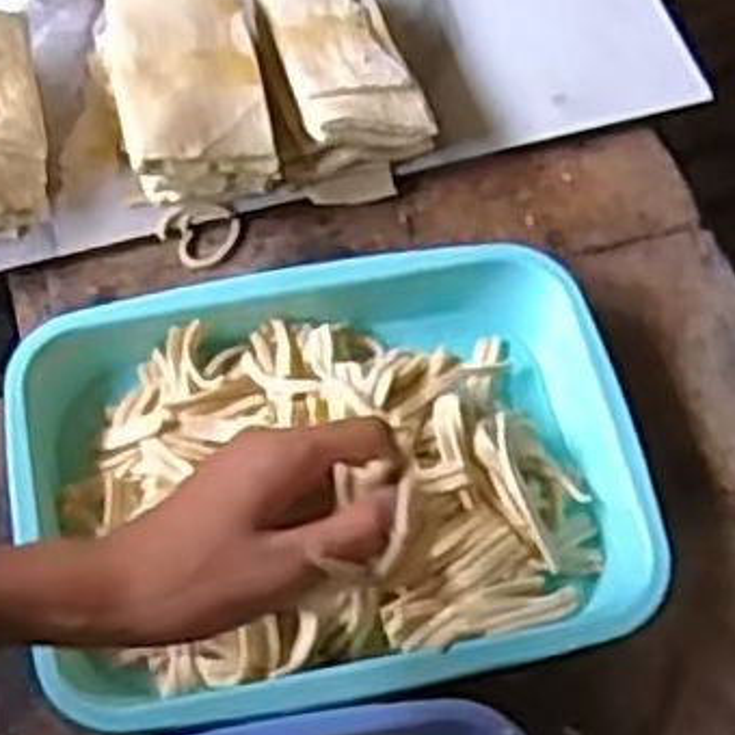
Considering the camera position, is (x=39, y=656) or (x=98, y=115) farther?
(x=98, y=115)

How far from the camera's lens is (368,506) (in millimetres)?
492

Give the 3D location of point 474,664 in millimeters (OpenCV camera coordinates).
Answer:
(49, 138, 635)

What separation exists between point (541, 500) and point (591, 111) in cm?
25.5

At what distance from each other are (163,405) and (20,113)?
0.574 feet

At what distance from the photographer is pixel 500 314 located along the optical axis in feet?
2.420

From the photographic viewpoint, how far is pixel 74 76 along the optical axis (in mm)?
803

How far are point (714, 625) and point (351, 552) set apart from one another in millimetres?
284

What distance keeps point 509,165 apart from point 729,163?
52.8 centimetres

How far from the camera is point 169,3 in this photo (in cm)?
71.5

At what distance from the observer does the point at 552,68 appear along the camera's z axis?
0.831 metres

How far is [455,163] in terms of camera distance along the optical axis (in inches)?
31.29

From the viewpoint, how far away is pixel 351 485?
19.62 inches

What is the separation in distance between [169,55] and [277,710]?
0.342m

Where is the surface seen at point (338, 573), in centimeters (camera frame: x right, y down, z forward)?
(-1.1, 7.4, 48.3)

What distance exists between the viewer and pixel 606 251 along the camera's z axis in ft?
2.566

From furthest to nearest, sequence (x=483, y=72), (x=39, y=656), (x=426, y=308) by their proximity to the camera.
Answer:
(x=483, y=72) → (x=426, y=308) → (x=39, y=656)

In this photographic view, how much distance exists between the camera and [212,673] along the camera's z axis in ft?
2.105

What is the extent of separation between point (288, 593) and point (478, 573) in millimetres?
207

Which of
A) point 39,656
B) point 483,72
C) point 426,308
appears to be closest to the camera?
point 39,656

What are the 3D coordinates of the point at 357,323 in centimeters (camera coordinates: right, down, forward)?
(-0.6, -2.5, 73.6)

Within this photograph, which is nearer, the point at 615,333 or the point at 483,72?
the point at 615,333
